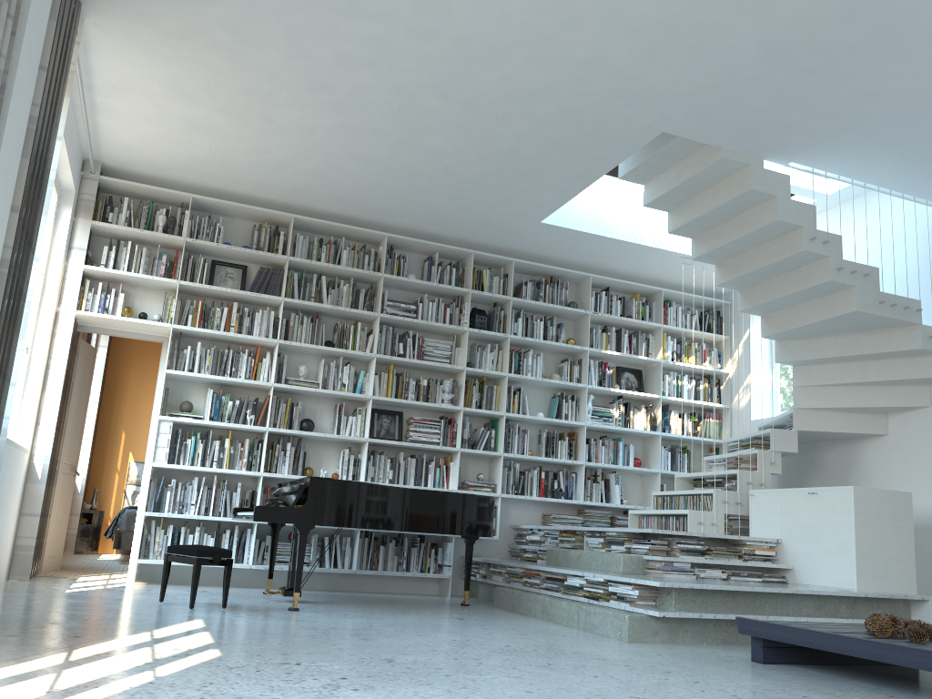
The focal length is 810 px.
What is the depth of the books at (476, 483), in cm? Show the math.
Endpoints: (458, 485), (497, 485)
Actual size: about 34.6 cm
Size in pixels = 497 - 458 = 39 px
Distance = focal length * actual size / size in pixels = 810 * 34.6 / 39 = 718.6 cm
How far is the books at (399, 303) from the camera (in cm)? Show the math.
Endpoints: (385, 303), (416, 305)
Actual size: about 28.0 cm
Size in pixels = sqrt((416 - 385)^2 + (305 - 303)^2) = 31 px
Distance = focal length * actual size / size in pixels = 810 * 28.0 / 31 = 731.6 cm
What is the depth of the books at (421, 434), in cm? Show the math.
Endpoints: (406, 434), (440, 435)
Actual size: about 31.1 cm
Size in pixels = sqrt((440 - 406)^2 + (435 - 434)^2) = 34 px
Distance = focal length * actual size / size in pixels = 810 * 31.1 / 34 = 740.9 cm
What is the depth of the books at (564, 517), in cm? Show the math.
Endpoints: (542, 516), (582, 517)
Actual size: about 38.4 cm
Size in pixels = sqrt((582 - 542)^2 + (517 - 516)^2) = 40 px
Distance = focal length * actual size / size in pixels = 810 * 38.4 / 40 = 777.6 cm
